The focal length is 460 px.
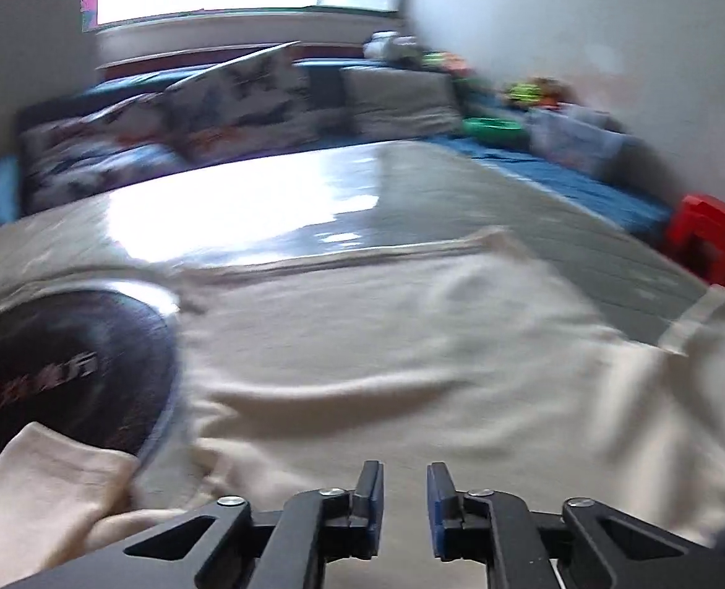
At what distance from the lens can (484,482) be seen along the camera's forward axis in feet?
0.596

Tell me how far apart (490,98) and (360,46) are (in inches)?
35.68

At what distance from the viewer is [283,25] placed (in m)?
2.487

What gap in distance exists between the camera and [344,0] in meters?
2.705

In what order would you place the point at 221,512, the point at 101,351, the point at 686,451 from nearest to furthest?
the point at 221,512, the point at 686,451, the point at 101,351

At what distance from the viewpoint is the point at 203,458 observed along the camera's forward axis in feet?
0.628

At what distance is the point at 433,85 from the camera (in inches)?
89.12

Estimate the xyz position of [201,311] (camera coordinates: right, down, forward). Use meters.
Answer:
(-0.105, 0.009, 0.287)

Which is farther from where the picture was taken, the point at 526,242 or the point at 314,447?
the point at 526,242

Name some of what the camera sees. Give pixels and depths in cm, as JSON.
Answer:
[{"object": "red stool", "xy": [707, 236], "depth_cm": 136.0}]

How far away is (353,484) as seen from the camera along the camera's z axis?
18.1 cm

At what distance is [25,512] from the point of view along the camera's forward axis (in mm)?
145

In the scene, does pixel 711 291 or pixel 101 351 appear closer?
pixel 101 351

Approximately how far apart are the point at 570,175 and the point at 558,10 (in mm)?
1008

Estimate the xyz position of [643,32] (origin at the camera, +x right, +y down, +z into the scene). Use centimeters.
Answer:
(124.3, -129.3, 160.3)

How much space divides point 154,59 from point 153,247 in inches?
84.57

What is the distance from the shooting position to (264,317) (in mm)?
285

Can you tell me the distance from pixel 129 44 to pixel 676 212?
2.867 meters
